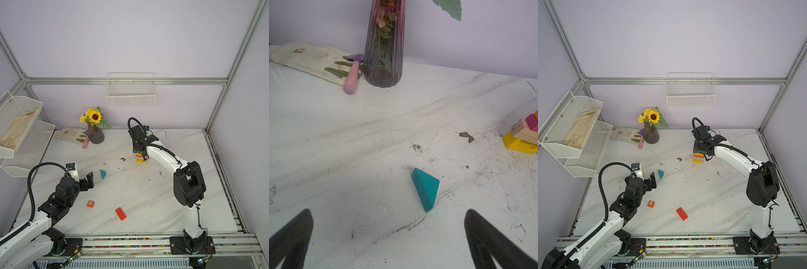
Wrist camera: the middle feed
sensor-to-teal triangle seen at (425, 188) distance: 0.219 m
the teal triangle seen at (425, 188) horizontal side vs hand: right
